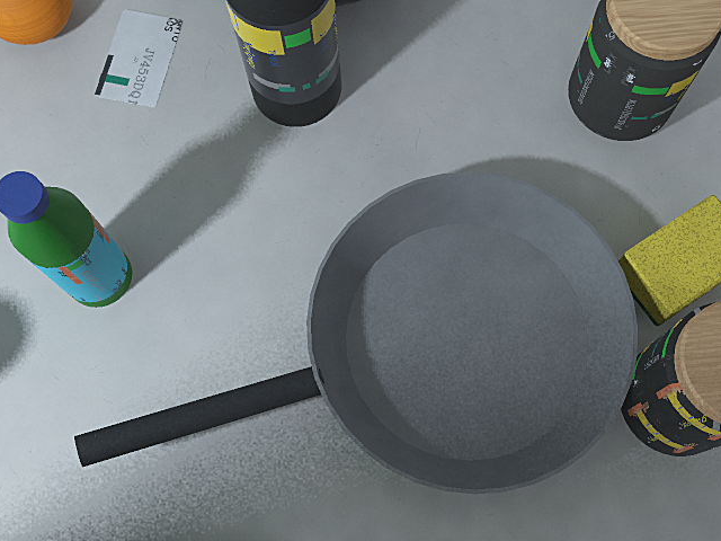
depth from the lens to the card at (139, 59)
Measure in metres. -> 0.781
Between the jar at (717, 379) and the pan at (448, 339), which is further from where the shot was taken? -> pan
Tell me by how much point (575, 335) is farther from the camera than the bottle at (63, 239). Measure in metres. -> 0.098
